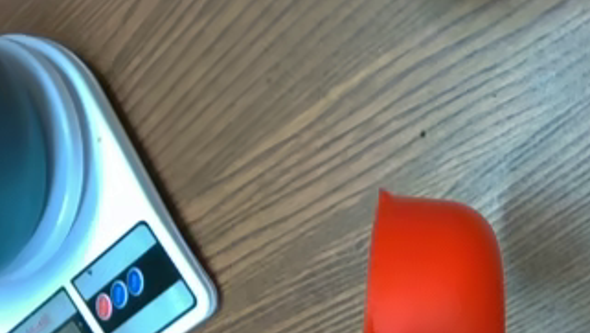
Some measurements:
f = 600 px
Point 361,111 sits 29.9 cm from the camera.
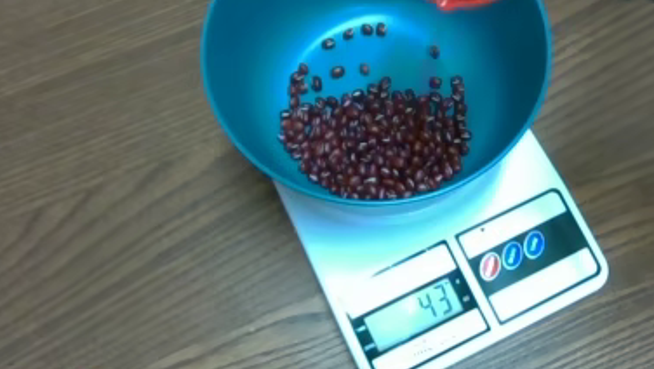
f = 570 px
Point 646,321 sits 30.8 cm from the camera.
